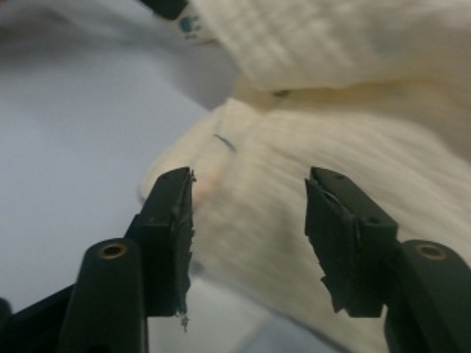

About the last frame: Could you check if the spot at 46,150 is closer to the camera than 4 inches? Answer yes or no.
No.

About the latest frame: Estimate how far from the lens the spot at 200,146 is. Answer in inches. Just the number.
6.4

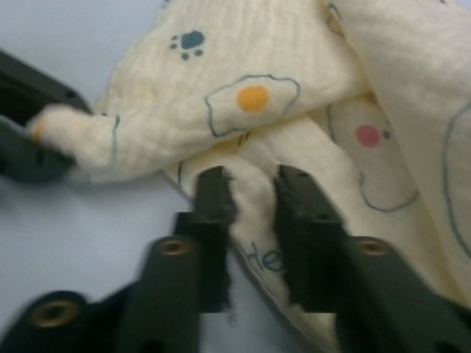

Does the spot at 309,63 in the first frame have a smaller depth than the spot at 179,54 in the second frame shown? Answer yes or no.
No.

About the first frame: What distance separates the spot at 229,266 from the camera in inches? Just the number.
5.2

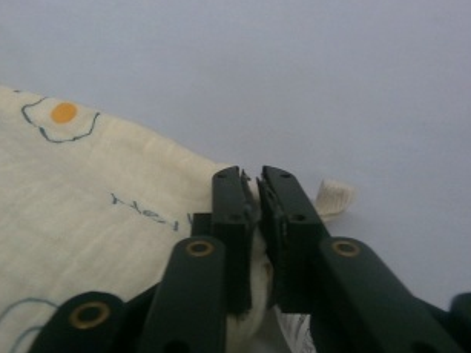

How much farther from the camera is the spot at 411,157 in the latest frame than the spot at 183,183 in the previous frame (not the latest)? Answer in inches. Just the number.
1.1

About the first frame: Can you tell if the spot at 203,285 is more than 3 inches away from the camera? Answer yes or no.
Yes.

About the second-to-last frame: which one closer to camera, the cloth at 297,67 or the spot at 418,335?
spot at 418,335

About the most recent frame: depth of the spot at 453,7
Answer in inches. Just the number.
6.5

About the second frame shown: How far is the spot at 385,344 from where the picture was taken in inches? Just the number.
1.9

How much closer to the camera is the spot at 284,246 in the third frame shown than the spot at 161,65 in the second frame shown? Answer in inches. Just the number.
1.3

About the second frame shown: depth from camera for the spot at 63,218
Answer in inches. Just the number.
4.5

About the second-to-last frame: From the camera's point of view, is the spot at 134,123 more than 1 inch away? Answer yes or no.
Yes.

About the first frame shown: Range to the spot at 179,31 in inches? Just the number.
8.5

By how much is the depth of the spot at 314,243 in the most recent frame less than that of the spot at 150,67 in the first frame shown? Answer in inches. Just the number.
4.9

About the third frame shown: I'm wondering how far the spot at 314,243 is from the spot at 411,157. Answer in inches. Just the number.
3.0

